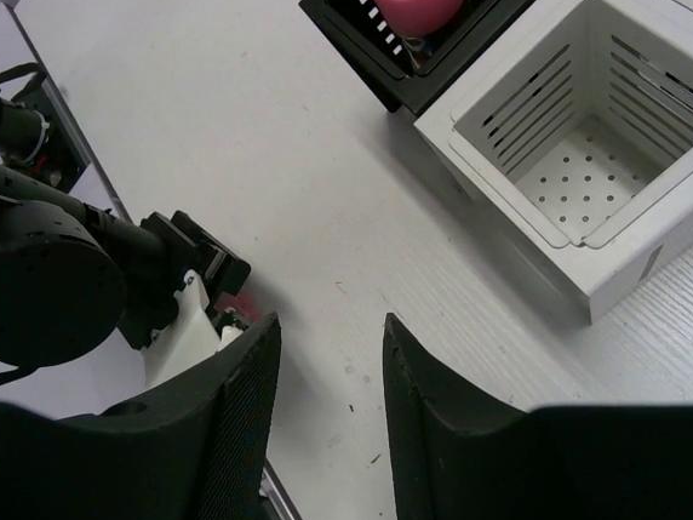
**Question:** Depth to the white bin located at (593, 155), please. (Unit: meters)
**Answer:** 0.277 meters

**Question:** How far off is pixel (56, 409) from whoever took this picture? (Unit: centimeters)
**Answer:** 49.8 centimeters

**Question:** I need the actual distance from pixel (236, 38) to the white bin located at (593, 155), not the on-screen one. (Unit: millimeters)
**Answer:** 357 millimeters

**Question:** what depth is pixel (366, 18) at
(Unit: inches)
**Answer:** 10.9 inches

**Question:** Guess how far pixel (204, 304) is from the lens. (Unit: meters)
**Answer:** 0.269 meters

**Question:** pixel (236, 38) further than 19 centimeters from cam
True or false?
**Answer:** True

